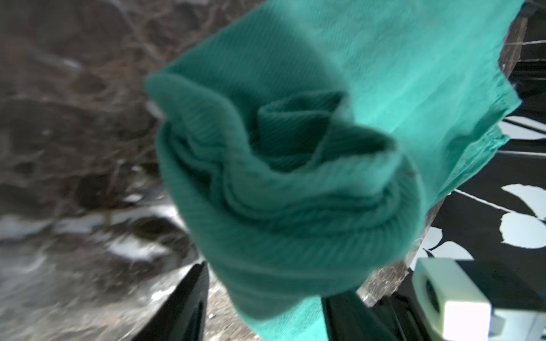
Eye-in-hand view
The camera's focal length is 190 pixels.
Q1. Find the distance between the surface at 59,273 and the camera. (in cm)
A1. 6.9cm

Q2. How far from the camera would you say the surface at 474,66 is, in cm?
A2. 14.5cm

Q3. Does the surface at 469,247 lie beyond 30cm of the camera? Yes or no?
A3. yes

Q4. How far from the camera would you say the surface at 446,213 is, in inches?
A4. 20.5in

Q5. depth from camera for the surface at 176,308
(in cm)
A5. 7.1cm

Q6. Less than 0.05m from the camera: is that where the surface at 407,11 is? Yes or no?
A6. no

